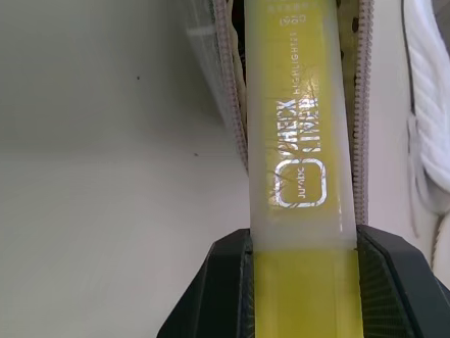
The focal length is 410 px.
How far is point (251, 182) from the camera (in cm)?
9.8
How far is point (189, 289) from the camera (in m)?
0.073
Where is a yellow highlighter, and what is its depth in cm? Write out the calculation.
Position in the image: (296, 149)
Edges: (250, 189), (347, 186)
Size in the image = √((347 - 250)² + (189 - 186)²) = 97 px
Actual size ≈ 2.3 cm
Depth = focal length · actual size / size in the image = 410 · 2.3 / 97 = 9.7 cm
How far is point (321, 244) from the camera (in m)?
0.092
